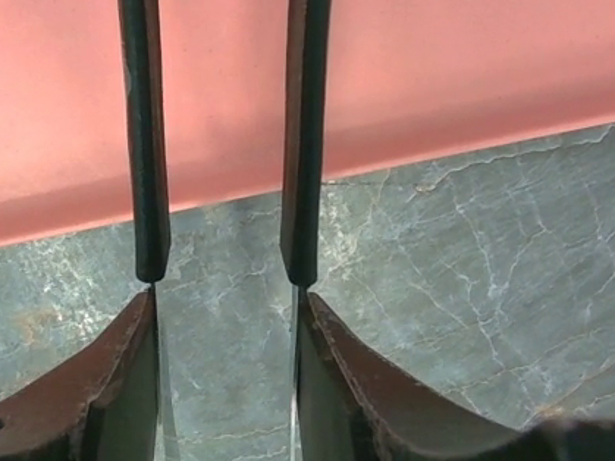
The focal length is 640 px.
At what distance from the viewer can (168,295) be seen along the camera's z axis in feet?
0.660

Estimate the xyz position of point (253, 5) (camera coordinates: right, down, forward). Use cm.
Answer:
(-1.4, -5.9, 16.6)

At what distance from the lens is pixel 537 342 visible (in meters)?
0.222

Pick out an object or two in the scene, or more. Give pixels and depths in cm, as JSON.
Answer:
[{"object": "pink tray", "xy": [527, 11], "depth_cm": 17.5}]

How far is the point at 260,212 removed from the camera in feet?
0.633

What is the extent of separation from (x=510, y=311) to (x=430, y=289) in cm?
2.8

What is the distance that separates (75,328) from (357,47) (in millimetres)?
124

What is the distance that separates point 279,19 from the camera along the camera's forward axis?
16.8cm

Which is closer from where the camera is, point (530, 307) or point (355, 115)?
point (355, 115)

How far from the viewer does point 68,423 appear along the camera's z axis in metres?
0.071

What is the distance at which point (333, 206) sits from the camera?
0.638ft

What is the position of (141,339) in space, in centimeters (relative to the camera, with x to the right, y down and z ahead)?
(-2.9, 1.9, 10.9)

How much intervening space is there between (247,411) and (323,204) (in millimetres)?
81

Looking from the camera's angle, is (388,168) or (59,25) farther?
(388,168)

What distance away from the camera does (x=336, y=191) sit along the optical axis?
0.632 feet

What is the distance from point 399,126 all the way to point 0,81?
4.39 inches

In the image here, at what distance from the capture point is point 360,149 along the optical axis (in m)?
0.183

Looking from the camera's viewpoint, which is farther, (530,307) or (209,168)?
(530,307)
